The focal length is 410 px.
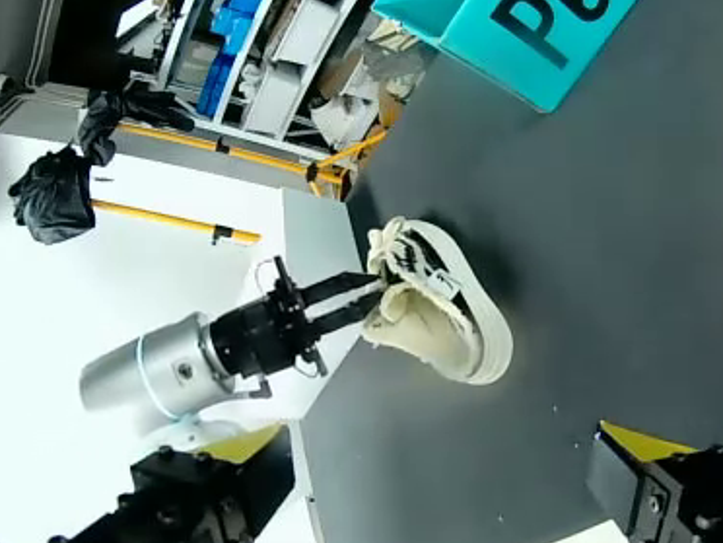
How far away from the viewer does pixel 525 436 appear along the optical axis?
33.8 cm

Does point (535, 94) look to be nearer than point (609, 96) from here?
No

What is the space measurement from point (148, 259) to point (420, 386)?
185.2cm

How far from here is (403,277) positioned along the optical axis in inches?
16.43

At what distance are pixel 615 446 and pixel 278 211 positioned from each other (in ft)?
2.361

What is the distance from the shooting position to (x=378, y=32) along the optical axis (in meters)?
1.775

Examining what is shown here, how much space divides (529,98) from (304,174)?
7.433 ft

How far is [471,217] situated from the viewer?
0.471 meters

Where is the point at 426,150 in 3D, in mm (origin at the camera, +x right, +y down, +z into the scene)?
(93, -181, 590)

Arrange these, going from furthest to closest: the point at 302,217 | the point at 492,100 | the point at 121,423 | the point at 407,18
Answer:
the point at 302,217 → the point at 407,18 → the point at 492,100 → the point at 121,423

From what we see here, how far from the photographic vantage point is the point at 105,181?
202.3 cm

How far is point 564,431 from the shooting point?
302mm

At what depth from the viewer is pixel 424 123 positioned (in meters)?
0.613

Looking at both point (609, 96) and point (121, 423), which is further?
point (121, 423)

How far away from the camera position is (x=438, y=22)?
1.771ft

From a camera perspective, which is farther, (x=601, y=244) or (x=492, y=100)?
(x=492, y=100)

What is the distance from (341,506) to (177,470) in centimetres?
68.0

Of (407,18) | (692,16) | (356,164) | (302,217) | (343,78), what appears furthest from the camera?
(356,164)

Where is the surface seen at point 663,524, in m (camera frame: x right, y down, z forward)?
(0.059, 0.053, 0.054)

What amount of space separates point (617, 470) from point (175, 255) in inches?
86.30

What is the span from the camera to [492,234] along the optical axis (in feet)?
1.420

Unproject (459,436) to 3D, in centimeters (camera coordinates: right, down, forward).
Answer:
(10.4, 18.4, 42.0)

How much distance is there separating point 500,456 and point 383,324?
0.183 m
